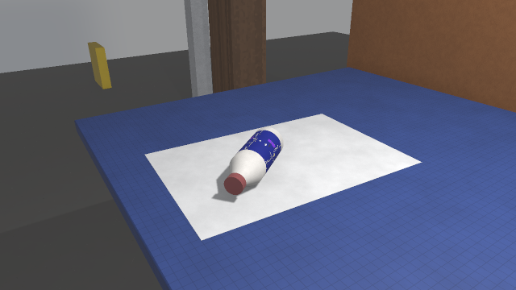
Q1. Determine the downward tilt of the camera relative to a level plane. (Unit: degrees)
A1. 26

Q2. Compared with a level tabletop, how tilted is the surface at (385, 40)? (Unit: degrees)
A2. 90

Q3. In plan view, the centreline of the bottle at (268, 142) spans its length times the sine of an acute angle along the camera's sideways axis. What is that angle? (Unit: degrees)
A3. 20

